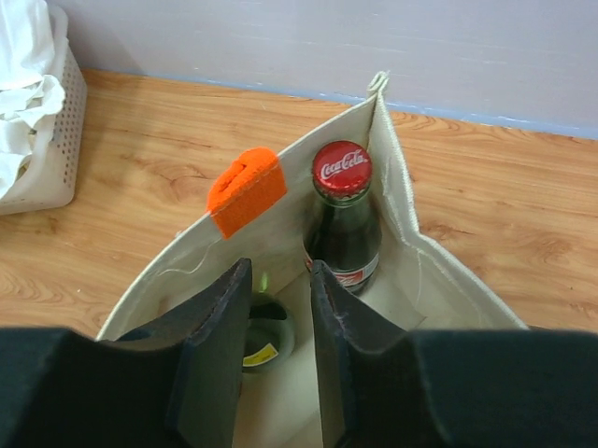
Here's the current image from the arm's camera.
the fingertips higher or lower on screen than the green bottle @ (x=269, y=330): higher
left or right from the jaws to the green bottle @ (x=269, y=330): left
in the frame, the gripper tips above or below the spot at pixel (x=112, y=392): above
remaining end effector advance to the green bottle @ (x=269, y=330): 0.03 meters
